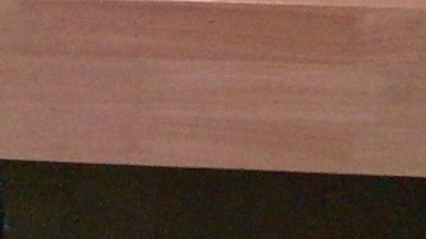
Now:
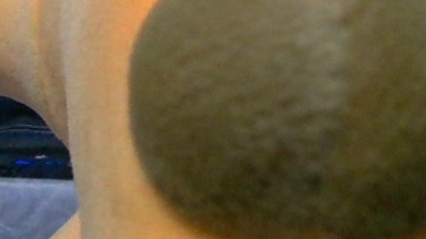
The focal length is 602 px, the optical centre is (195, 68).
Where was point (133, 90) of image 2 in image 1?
out of view
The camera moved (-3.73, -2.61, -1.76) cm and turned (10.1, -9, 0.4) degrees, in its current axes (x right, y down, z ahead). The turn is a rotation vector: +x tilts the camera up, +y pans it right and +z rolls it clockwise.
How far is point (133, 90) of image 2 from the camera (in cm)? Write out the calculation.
In image 1: out of view, so can't triangulate
Depth by eye: about 5.5 cm
